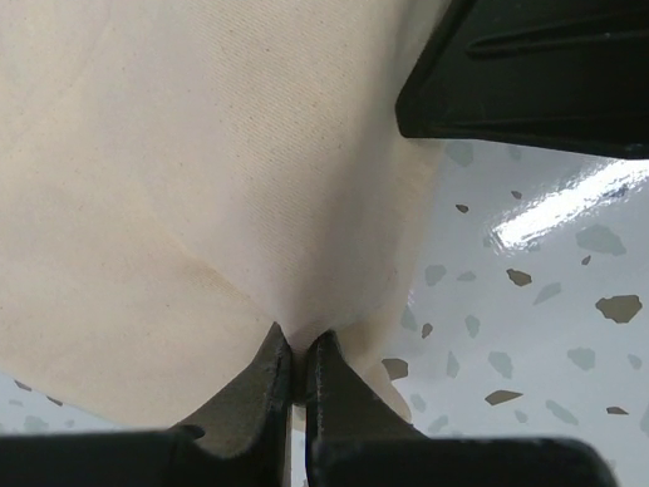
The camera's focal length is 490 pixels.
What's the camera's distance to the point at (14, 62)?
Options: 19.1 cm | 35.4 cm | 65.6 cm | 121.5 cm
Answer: 19.1 cm
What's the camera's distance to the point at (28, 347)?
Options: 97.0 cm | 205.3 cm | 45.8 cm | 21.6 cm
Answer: 21.6 cm
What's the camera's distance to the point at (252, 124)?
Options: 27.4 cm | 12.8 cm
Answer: 12.8 cm
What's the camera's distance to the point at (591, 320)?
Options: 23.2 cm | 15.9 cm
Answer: 23.2 cm
